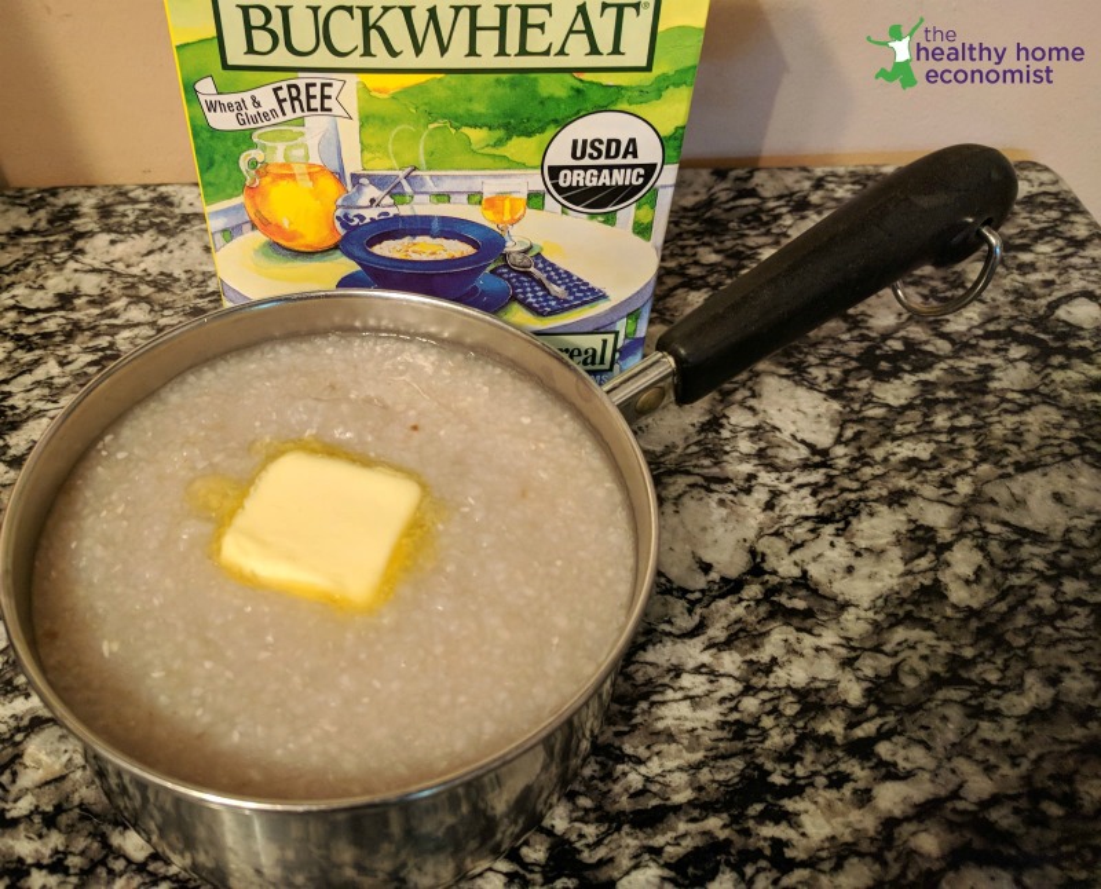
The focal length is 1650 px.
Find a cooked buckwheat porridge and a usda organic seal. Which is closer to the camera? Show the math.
Cooked buckwheat porridge: at (328, 659), depth ≈ 37.3 cm
Usda organic seal: at (603, 161), depth ≈ 41.9 cm
Depths: 37.3 < 41.9
Closer: cooked buckwheat porridge
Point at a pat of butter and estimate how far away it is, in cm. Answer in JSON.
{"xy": [319, 527], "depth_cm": 39.0}
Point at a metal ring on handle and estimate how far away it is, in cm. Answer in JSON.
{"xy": [970, 291], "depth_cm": 45.2}
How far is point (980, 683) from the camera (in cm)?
40.9
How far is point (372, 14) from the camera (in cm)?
38.8
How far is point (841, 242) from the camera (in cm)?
42.4
